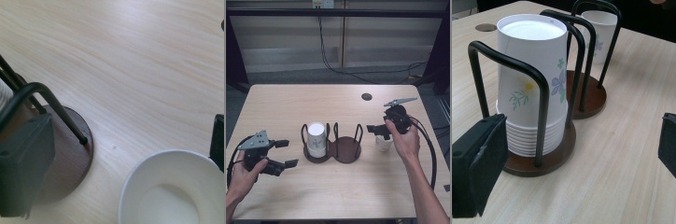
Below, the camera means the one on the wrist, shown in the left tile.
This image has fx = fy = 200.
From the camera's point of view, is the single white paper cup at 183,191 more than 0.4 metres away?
No

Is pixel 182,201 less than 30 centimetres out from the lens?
Yes

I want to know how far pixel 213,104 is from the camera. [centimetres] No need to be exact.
About 22 centimetres

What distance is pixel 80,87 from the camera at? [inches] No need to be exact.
About 10 inches

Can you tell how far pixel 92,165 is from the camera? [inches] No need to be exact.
About 8 inches

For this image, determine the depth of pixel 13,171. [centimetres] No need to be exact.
About 6 centimetres

